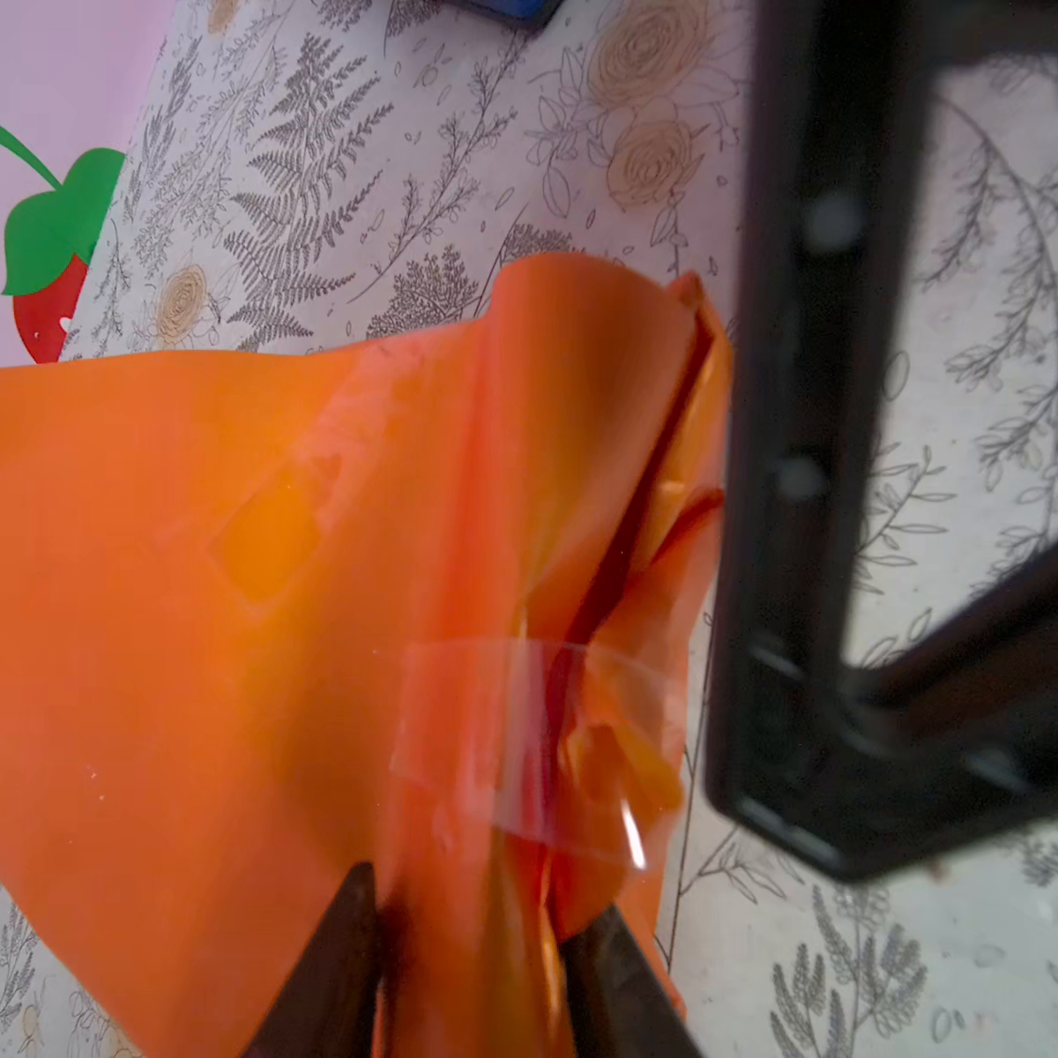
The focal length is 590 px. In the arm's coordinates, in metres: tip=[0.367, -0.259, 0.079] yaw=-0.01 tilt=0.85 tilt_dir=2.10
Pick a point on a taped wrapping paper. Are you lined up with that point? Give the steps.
Taped wrapping paper: pixel (113, 595)
Going straight down, the gripper lands at: (614, 815)
Gap right in the picture ≈ -0.094 m
Gap up in the picture ≈ 0.050 m
Picture right, in the arm's axes = (cos(yaw), sin(yaw)) = (cos(-0.01), sin(-0.01)) = (1.000, -0.010)
Picture up, in the arm's axes = (-sin(yaw), cos(yaw)) = (0.010, 1.000)
Move = gap right × picture right + gap up × picture up = -0.094 × (1.000, -0.010) + 0.050 × (0.010, 1.000) = (-0.093, 0.051) m
Goal = tip + move = (0.367, -0.259) + (-0.093, 0.051) = (0.274, -0.208) m
Length of the move = √((-0.093)² + 0.051²) = 0.106 m
Lined up (within 0.02 m)? 0.106 ≥ 0.02, so no
